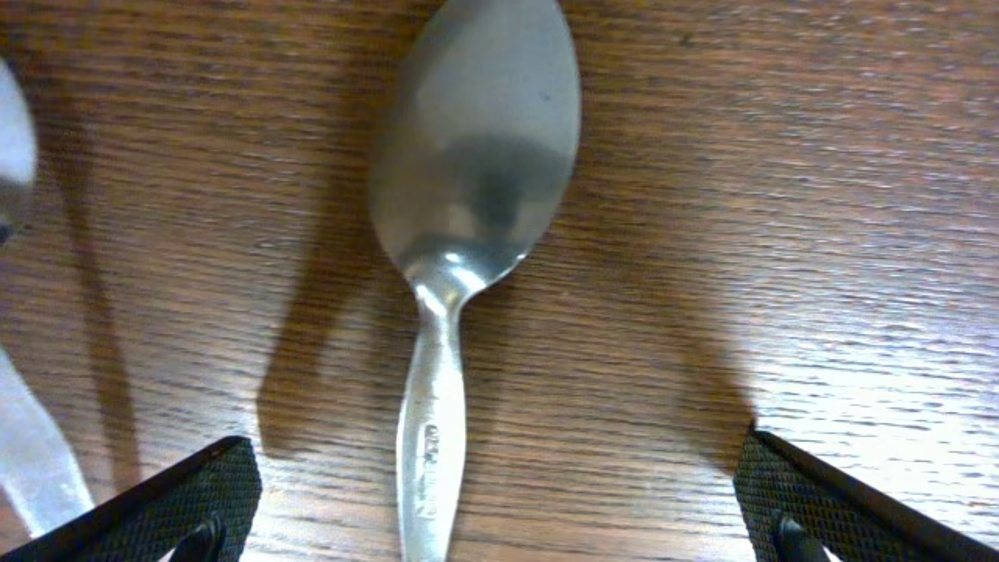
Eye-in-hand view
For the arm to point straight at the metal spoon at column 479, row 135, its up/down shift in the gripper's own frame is 59 mm up.
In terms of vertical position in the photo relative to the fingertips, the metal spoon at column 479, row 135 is further up.
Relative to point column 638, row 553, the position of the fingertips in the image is higher.
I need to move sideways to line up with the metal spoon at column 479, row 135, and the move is 2 mm left.
